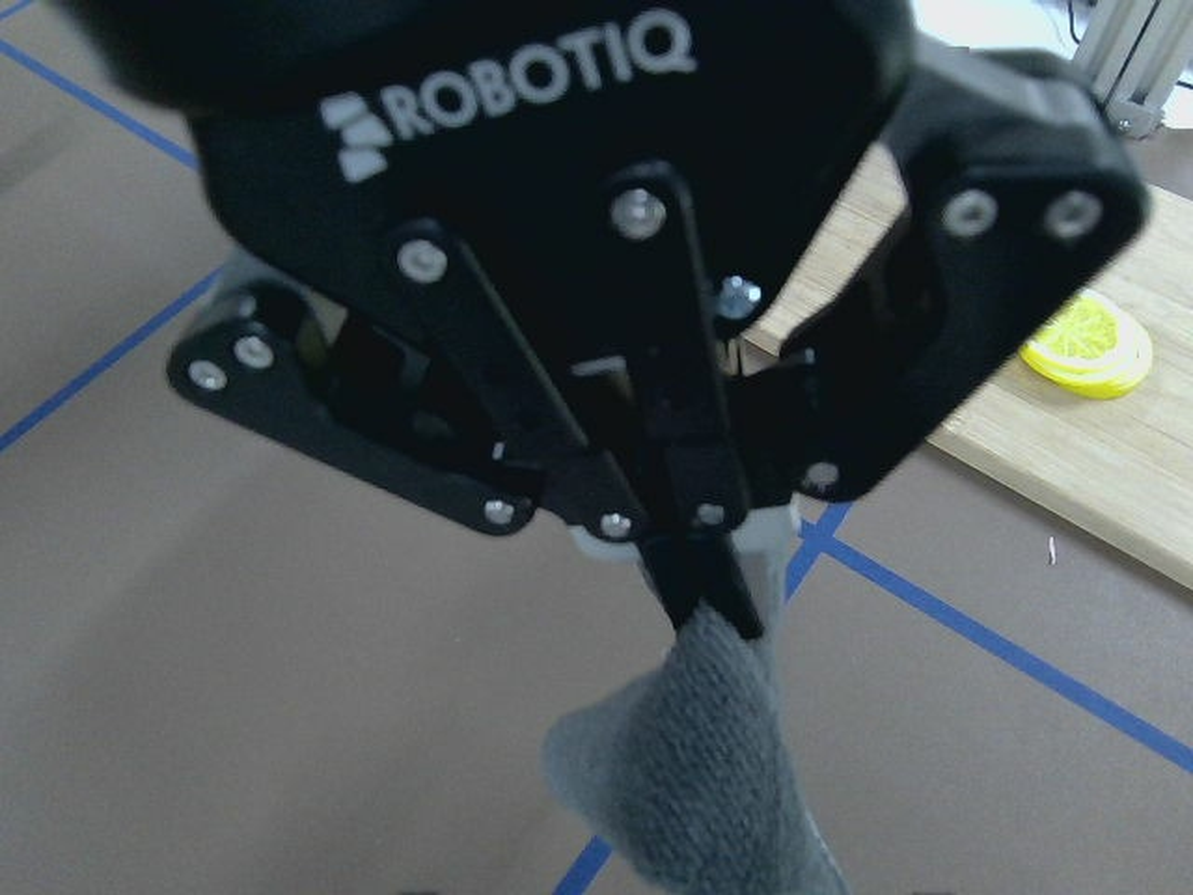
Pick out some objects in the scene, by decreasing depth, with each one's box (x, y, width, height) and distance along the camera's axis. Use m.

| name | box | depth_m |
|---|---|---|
| yellow lemon slice | [1020, 291, 134, 108] | 0.441 |
| wooden cutting board | [747, 149, 446, 438] | 0.422 |

